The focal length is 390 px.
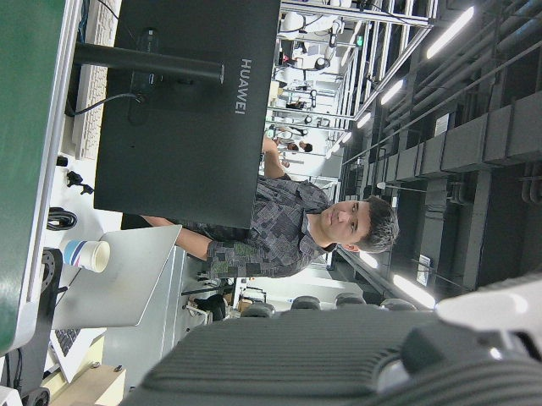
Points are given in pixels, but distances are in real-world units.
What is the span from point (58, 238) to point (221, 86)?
1.480ft

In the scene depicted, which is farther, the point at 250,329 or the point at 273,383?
the point at 250,329

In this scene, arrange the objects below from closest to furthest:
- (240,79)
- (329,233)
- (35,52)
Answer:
(35,52) < (240,79) < (329,233)

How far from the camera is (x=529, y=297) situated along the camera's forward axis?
0.271 ft

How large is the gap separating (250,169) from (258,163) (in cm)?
2.0

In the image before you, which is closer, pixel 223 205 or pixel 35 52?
pixel 35 52

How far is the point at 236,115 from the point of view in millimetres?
760

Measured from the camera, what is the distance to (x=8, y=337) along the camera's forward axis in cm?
30.6

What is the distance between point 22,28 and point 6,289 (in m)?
0.19

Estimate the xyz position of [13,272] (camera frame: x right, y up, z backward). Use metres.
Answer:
(-0.196, -0.051, -0.296)

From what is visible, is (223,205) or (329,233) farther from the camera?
(329,233)

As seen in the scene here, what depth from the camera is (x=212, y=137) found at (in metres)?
0.77

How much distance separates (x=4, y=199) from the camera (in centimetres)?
27.4

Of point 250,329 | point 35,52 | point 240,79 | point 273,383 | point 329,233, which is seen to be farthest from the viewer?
point 329,233

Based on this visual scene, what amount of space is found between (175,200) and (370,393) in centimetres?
74.6

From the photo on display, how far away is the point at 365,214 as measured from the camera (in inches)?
44.37

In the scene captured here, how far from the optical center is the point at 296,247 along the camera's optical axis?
1182mm

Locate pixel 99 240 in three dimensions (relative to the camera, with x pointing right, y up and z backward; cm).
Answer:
(-41.1, -8.3, -93.5)

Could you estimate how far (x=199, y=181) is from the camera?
0.78 m

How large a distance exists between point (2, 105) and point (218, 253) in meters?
0.91

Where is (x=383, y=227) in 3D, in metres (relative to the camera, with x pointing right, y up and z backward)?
(0.314, -0.060, -1.112)

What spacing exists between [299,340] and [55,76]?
1.013 feet

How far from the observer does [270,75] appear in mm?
759
